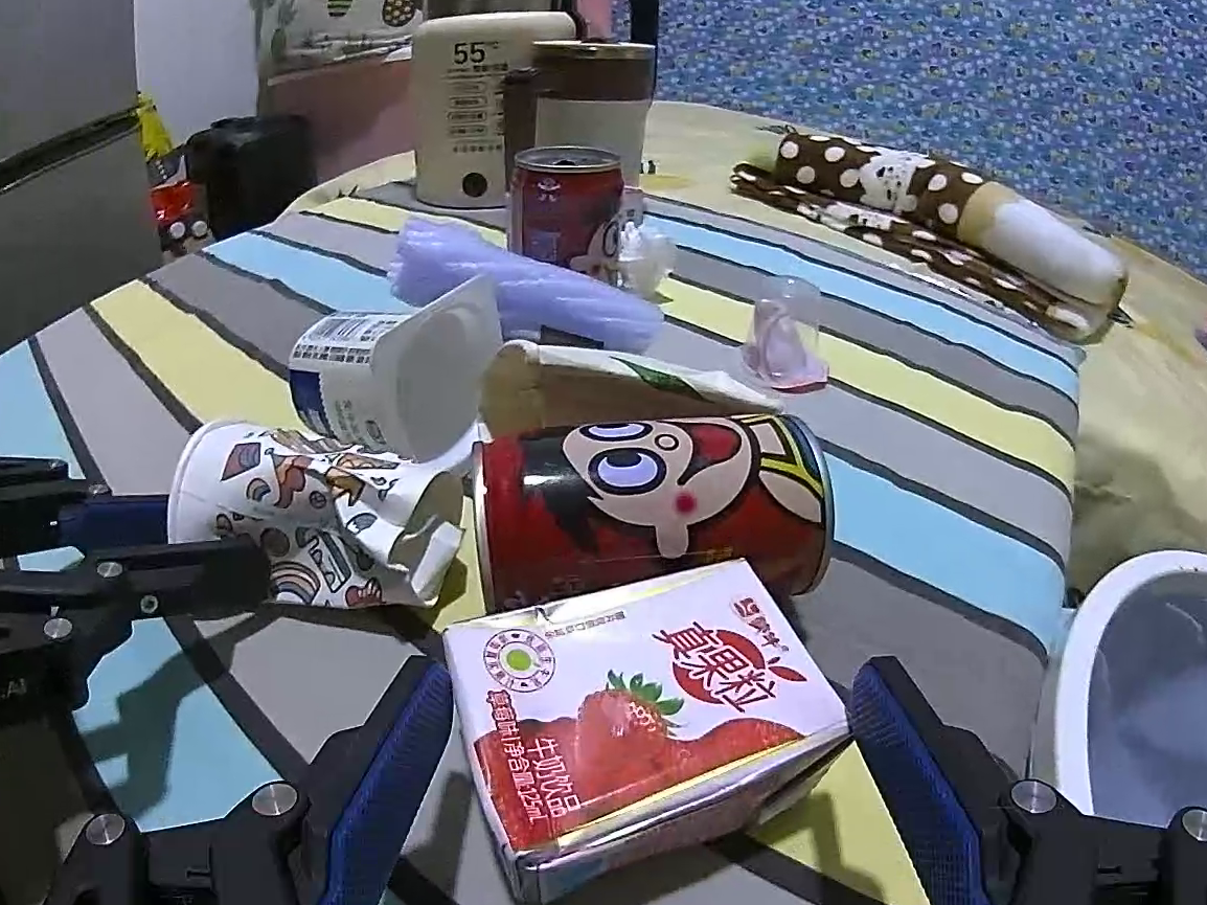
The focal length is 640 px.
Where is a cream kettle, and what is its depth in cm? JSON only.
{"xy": [491, 0], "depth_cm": 35.3}
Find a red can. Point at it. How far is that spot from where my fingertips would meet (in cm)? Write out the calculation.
Where the fingertips would meet: pixel (649, 678), depth ≈ 12.9 cm
Red can: pixel (595, 505), depth ≈ 14.0 cm
Forward = object depth - fingertip depth = 14.0 - 12.9 = 1.1 cm
Right of the fingertips ≈ -1.2 cm
Down from the fingertips ≈ -3.6 cm
Total distance = √(forward² + right² + down²) = √(1.1² + (-1.2)² + (-3.6)²) = 4.0 cm
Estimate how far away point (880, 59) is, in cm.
108.6
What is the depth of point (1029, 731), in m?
0.150
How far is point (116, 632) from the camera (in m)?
0.104
